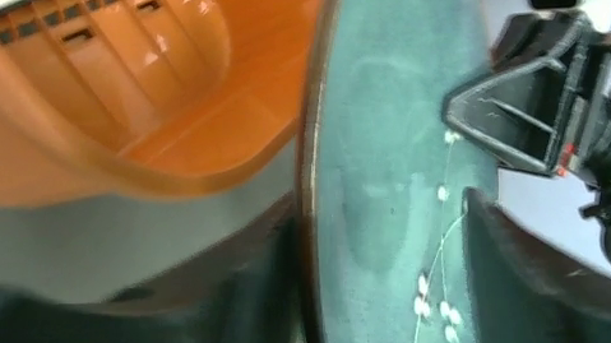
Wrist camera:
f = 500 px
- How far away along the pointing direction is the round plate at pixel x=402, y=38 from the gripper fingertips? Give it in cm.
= 7.3
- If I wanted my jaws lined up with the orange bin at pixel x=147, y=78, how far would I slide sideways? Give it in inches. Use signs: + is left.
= +6.5
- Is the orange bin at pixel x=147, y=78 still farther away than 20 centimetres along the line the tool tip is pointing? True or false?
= False
